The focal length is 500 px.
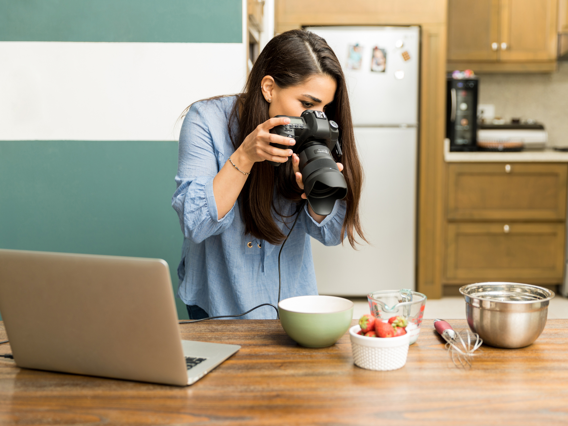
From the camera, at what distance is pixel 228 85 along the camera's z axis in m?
1.67

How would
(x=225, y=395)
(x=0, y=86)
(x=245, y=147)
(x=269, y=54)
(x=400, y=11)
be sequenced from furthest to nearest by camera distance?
(x=400, y=11) > (x=0, y=86) > (x=269, y=54) > (x=245, y=147) > (x=225, y=395)

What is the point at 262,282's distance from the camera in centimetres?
119

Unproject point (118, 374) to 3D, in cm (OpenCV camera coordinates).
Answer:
(-22, 22, 68)

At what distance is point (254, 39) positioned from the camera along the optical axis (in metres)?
2.37

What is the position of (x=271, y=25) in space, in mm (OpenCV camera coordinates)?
(-73, -1068, 2846)

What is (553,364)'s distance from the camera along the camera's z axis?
72cm

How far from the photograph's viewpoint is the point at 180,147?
1.12m

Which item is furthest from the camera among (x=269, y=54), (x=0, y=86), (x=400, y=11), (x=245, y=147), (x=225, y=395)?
(x=400, y=11)

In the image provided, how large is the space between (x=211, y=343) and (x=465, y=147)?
2.61 m

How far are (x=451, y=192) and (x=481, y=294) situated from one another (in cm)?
216

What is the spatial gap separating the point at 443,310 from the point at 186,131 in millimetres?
2128

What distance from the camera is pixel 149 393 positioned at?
643 millimetres

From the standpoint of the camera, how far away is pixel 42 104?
5.51 ft

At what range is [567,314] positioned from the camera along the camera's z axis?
2.63 meters

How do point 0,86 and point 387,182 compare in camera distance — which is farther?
point 387,182

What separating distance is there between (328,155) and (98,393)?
0.49 m

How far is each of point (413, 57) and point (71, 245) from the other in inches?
80.2

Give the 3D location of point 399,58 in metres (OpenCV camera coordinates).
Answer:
(0.65, -0.86, 2.78)

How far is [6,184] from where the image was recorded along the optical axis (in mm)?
1712

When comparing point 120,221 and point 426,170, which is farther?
point 426,170

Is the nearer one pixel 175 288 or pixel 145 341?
pixel 145 341

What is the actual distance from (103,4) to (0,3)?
13.0 inches
